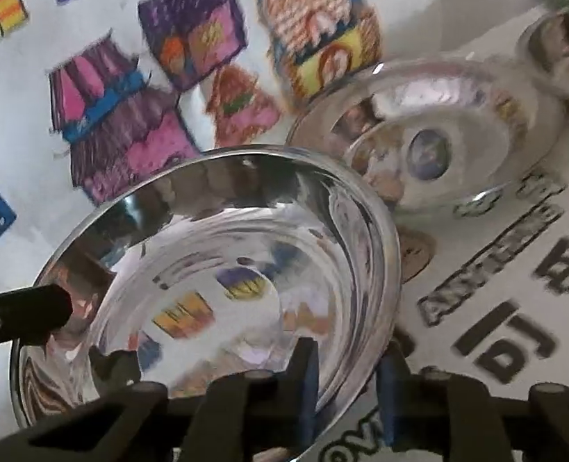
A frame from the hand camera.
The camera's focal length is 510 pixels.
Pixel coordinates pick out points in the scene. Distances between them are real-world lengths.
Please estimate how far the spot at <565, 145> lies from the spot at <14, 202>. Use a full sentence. The spot at <14, 202> lies at a distance from the spot at <565, 145> of about 0.323m.
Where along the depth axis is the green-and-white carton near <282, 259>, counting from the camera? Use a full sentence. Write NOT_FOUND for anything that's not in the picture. NOT_FOUND
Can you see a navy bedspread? no
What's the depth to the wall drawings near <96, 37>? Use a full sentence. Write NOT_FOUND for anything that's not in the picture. The camera is separated from the wall drawings near <96, 37> by 0.260m.
